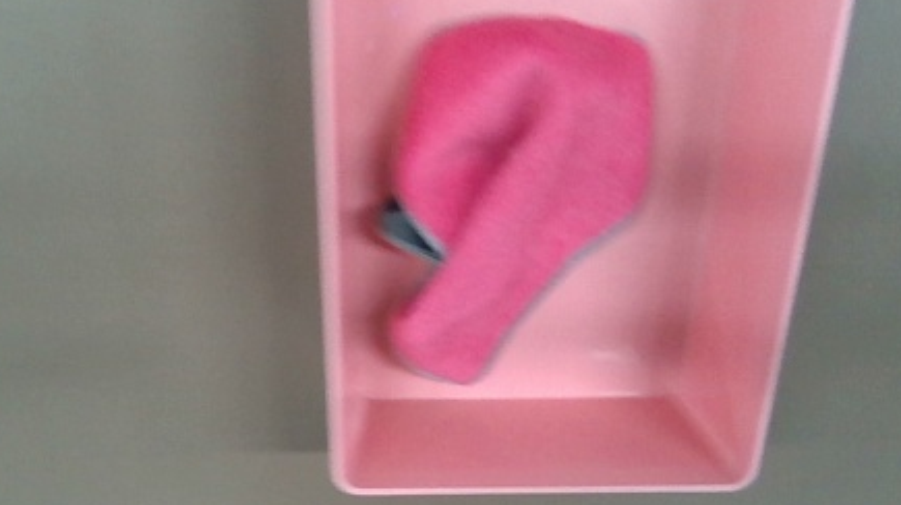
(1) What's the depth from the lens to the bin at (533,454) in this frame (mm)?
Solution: approx. 489 mm
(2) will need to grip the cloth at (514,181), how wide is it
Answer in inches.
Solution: approx. 6 in
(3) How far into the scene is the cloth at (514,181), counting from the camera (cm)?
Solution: approx. 45 cm
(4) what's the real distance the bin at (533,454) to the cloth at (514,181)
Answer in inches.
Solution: approx. 6 in
